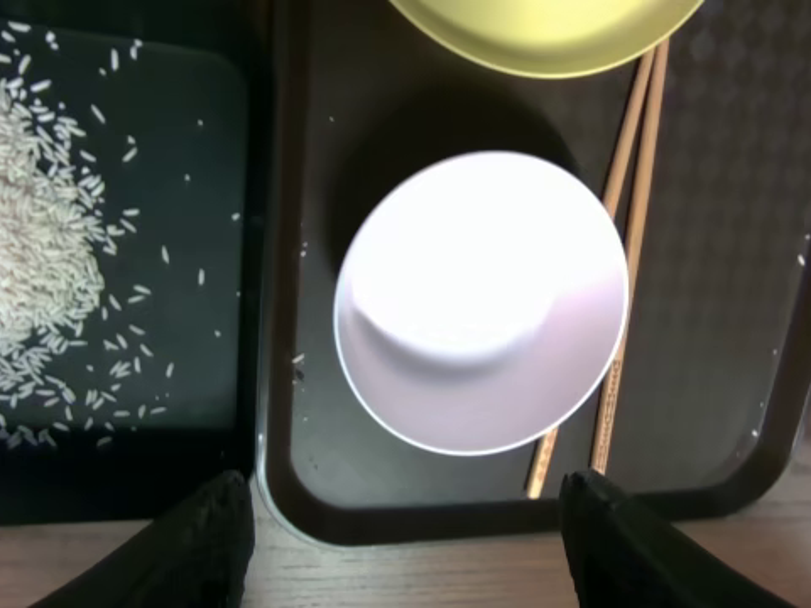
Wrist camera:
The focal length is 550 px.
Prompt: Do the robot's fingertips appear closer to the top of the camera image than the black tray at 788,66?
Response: no

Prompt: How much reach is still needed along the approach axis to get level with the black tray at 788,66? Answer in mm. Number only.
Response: 220

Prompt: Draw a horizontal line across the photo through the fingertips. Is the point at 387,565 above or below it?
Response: below

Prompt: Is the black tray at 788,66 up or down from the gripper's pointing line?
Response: up

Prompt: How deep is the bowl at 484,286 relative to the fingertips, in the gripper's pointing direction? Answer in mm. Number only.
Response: 161

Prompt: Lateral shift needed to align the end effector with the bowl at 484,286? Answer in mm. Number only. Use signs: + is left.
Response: -38

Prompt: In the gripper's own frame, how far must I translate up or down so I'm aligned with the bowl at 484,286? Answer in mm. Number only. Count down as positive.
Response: 32

